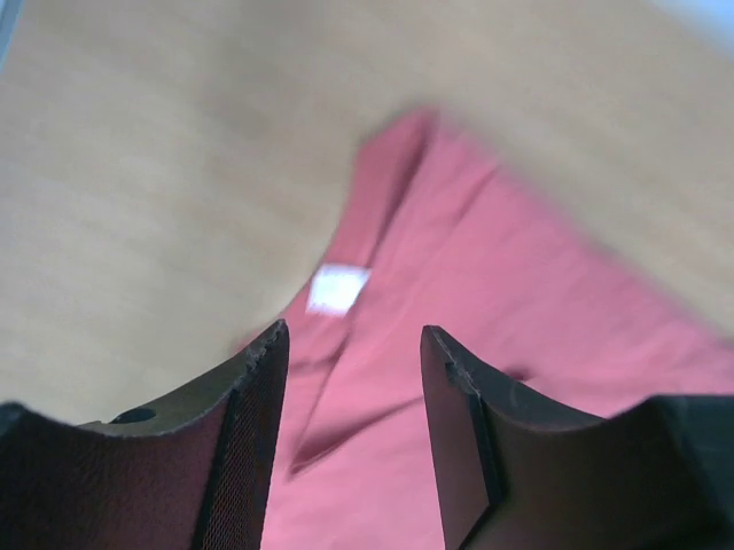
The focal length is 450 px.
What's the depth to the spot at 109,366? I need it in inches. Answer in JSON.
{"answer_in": 11.6}
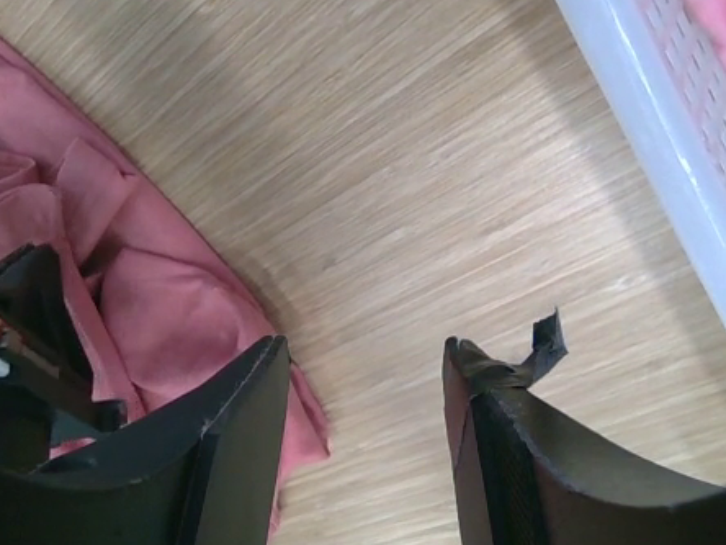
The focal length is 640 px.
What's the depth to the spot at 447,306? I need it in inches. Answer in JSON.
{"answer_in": 12.2}
